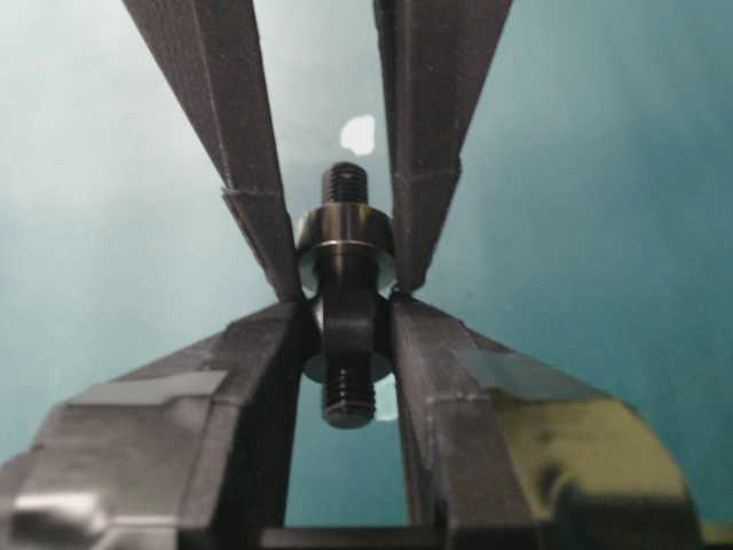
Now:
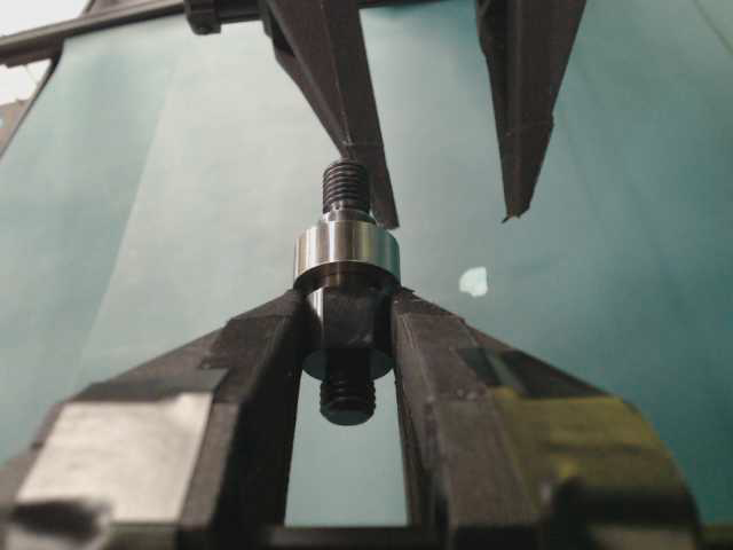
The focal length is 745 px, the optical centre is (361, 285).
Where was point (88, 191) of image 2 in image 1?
out of view
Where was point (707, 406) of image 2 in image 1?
[603, 320]
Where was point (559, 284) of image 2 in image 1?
hidden
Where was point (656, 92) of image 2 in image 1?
out of view
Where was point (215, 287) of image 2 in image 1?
[38, 137]
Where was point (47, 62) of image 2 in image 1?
out of view
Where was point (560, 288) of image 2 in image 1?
hidden
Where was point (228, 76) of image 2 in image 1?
out of view
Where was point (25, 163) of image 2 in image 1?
out of view
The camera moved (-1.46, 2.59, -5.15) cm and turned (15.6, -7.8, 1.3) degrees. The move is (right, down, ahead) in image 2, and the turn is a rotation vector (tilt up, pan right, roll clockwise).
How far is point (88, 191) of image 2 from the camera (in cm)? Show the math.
Match in image 1: out of view, so can't triangulate
Depth by eye ≈ 45.1 cm
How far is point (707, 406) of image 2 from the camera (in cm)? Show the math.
Match in image 1: (603, 320)
Lens distortion: small
Without the rotation = (603, 320) rotated by (-15.6, 7.8, -1.3) degrees = (741, 532)
Shift in y = 532 − 406 = 126 px
Pixels from centre = 532 − 285 = 247 px
Depth = (focal length × move down − pixels from centre × move ahead) / shift = (745 × 2.59 − 247 × (-5.15)) / 126 = (1929.55 − (-1272.05)) / 126 = 3201.6 / 126 = 25.4 cm
